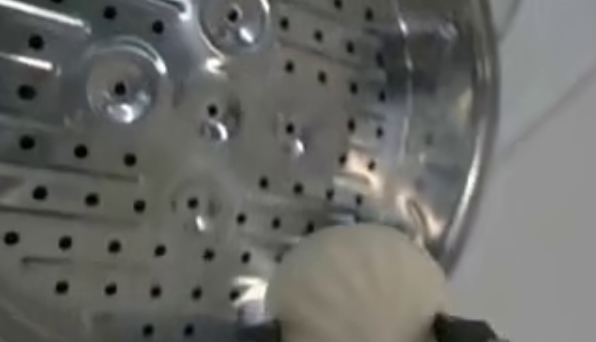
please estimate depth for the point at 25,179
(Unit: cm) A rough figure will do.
Roughly 30 cm.
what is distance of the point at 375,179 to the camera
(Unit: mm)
Roughly 404 mm.
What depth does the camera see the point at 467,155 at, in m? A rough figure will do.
Roughly 0.36 m.
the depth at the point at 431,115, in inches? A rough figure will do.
Roughly 16 in.
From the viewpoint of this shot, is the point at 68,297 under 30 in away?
Yep.
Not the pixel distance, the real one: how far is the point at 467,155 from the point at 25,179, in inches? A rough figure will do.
Roughly 9 in.
